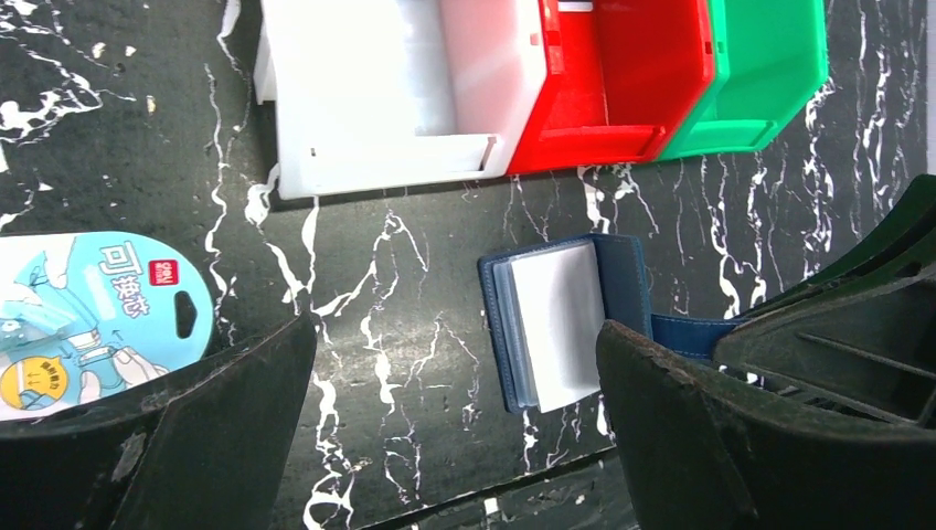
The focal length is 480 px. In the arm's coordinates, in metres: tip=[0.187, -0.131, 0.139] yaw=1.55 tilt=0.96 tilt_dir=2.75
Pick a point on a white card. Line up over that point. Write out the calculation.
White card: pixel (556, 284)
Spot straight below the gripper: (348, 299)
Error right in the image ≈ 0.118 m
Error up in the image ≈ 0.007 m
Image right, in the arm's axes = (cos(yaw), sin(yaw)) = (cos(1.55), sin(1.55)) = (0.021, 1.000)
Image up, in the arm's axes = (-sin(yaw), cos(yaw)) = (-1.000, 0.021)
Move = error right * image right + error up * image up = 0.118 * (0.021, 1.000) + 0.007 * (-1.000, 0.021) = (-0.005, 0.118) m
Goal = tip + move = (0.187, -0.131) + (-0.005, 0.118) = (0.182, -0.013) m
Distance to move = sqrt((-0.005)^2 + 0.118^2) = 0.118 m
Lined up before the move (within 0.02 m)? 0.118 >= 0.02, so no
